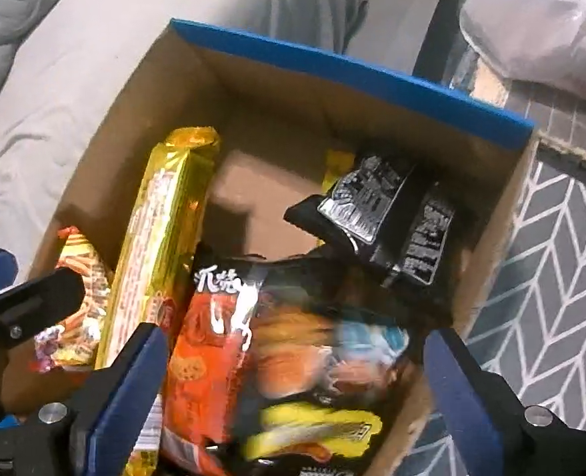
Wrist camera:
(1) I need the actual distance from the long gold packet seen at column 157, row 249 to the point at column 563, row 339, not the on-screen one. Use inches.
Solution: 9.6
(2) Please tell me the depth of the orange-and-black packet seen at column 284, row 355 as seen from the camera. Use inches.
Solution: 6.9
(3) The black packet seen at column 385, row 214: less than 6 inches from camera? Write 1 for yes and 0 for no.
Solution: 0
